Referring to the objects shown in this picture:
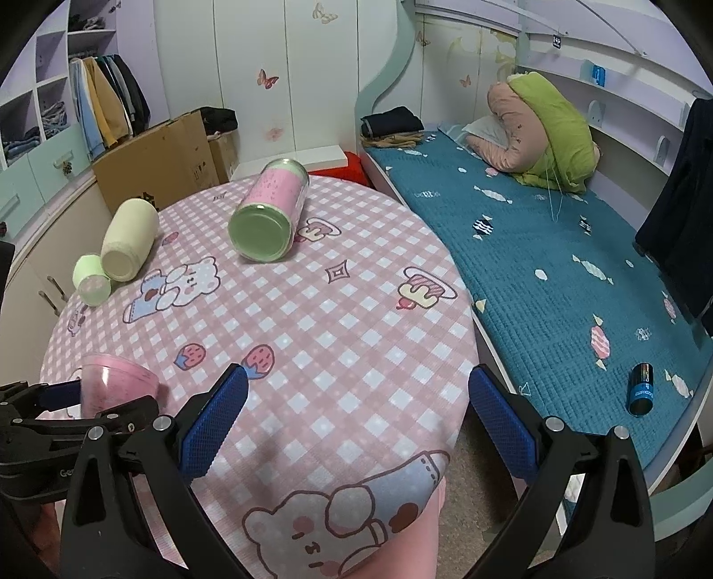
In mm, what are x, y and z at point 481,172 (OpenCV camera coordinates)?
(596, -561, 1130)

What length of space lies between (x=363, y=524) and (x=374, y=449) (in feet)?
0.167

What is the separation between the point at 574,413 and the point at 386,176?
1.110 metres

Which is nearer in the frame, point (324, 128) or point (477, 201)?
point (477, 201)

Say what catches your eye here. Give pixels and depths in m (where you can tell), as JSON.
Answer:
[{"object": "teal cover", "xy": [556, 276], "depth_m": 0.632}, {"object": "battery", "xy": [641, 389]}]

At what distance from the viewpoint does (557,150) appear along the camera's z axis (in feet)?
2.897

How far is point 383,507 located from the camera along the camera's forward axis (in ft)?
0.401

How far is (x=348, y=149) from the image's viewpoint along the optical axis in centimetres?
159.1

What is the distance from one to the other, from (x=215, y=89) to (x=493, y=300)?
67.21 inches

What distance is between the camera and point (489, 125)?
1164mm

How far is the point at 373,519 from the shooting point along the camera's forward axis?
117mm

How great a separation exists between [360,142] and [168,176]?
107.5cm

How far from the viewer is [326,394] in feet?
0.586

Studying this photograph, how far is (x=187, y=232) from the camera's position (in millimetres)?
344

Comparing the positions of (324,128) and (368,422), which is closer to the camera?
(368,422)

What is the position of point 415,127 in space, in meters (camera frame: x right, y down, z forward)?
(0.319, -0.880, 1.284)

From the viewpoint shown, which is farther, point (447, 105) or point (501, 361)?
point (447, 105)

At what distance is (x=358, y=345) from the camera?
205 millimetres
